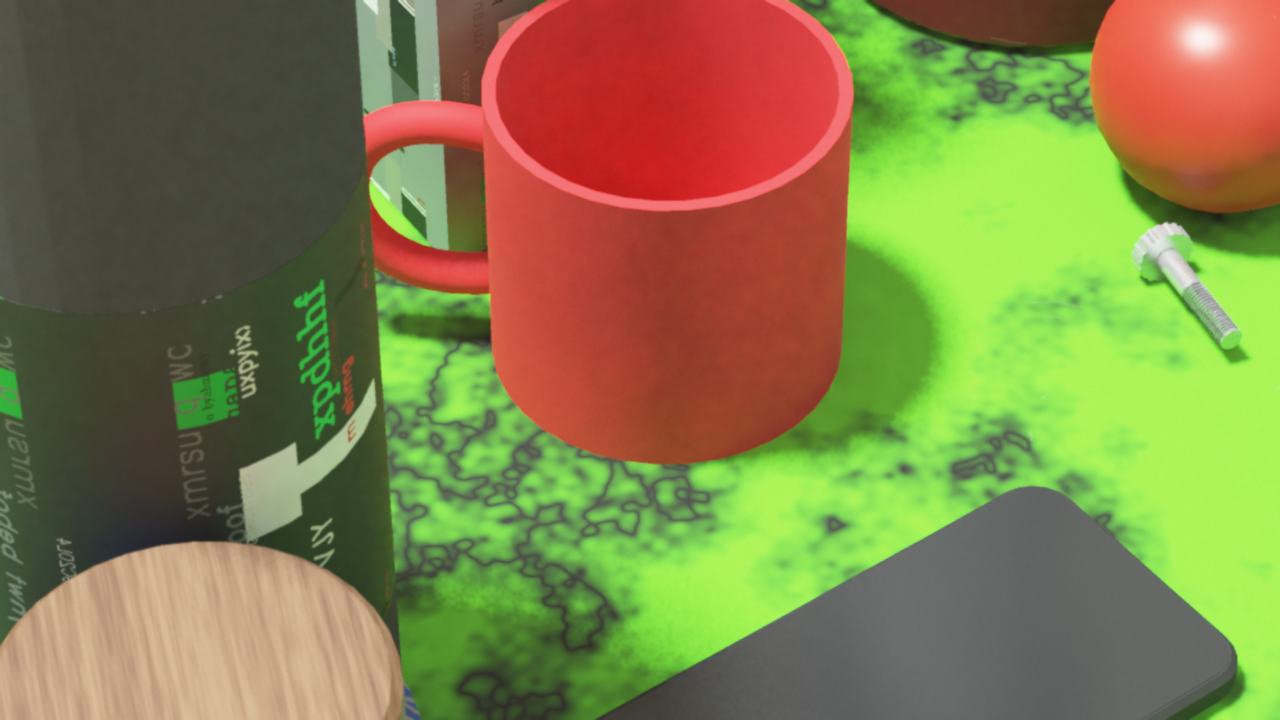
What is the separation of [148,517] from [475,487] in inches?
6.28

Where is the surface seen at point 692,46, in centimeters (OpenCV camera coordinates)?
(1.2, -7.2, 89.5)

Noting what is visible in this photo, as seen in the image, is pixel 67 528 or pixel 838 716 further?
pixel 838 716

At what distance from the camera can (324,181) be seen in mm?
696

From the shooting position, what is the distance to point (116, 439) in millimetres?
709

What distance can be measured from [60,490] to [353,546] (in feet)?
0.22

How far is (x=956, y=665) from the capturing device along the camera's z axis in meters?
0.82

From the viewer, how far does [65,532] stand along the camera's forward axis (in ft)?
2.39

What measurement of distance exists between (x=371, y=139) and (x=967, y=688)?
18.1 cm

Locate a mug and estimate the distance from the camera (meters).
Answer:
(646,279), 0.840 meters

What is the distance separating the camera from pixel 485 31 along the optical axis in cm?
88.6

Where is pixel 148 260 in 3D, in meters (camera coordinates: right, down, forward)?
(-0.086, -0.017, 0.680)

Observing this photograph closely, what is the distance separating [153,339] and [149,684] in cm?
6.1

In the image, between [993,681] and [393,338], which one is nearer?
[993,681]

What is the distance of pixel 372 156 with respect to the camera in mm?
869

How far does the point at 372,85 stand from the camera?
0.92 metres

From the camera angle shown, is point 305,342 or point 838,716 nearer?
point 305,342

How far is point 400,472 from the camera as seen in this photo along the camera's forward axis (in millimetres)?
877
